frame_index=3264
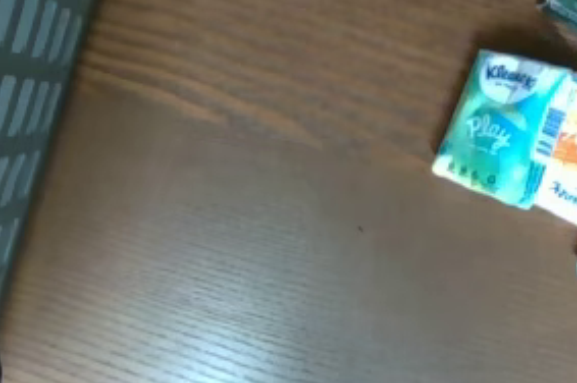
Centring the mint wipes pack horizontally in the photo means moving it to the left.
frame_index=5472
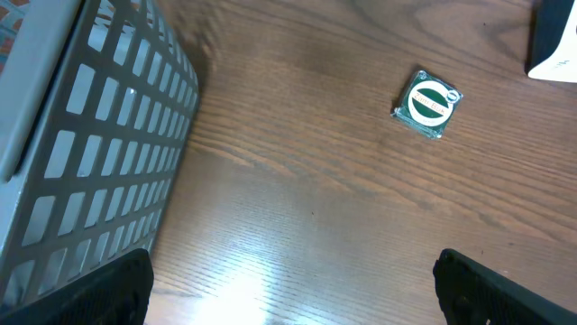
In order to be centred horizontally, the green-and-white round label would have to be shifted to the left.
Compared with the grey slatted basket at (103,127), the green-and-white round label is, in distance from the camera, farther.
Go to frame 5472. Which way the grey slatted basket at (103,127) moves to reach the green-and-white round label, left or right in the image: right.
